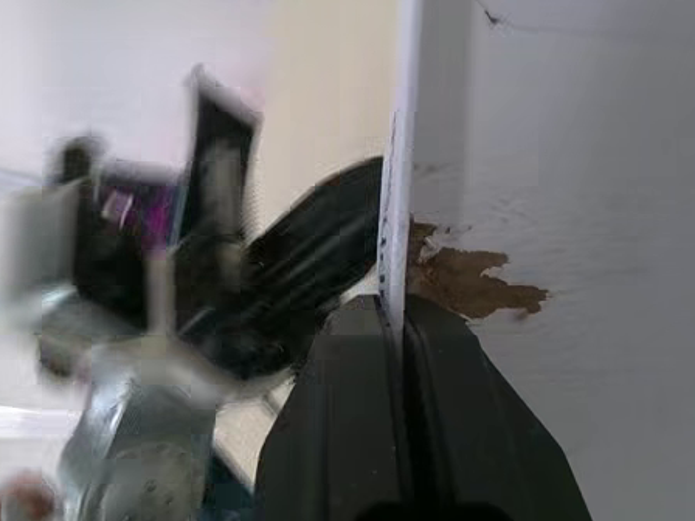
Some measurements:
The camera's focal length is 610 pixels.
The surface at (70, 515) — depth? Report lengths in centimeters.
It's 25.6 centimeters away.
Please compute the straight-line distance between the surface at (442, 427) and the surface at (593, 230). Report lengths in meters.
Around 0.070 meters, point to point.
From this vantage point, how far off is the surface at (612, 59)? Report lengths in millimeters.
127 millimeters, roughly.
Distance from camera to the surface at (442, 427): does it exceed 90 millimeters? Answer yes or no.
No.
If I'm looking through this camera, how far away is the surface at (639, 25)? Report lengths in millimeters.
Approximately 130 millimeters.
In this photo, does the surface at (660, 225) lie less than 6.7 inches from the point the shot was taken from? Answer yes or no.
Yes.
